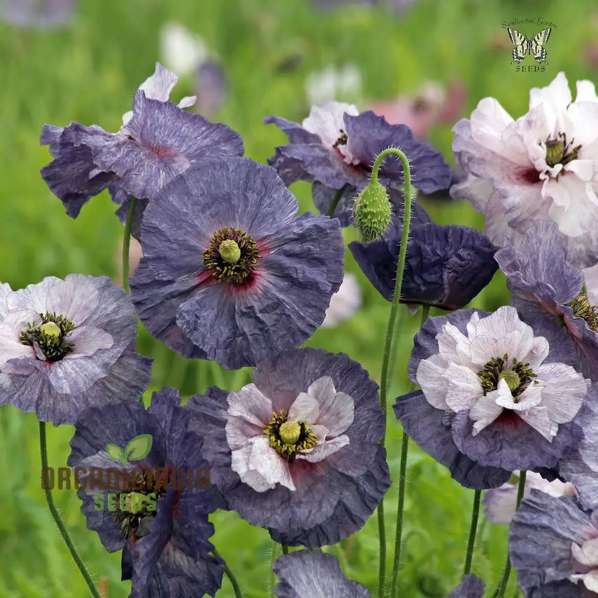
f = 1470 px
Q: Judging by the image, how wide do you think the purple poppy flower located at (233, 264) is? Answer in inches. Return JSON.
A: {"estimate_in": 2.8}
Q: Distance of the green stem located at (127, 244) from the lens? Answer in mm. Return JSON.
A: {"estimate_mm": 561}
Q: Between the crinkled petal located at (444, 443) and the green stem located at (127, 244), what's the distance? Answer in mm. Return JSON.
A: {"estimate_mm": 145}
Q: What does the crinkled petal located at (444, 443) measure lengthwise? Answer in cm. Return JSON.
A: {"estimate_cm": 4.5}
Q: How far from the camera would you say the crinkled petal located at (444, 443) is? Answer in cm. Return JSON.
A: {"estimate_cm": 50.8}
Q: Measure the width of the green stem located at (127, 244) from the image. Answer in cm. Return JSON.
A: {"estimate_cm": 0.3}
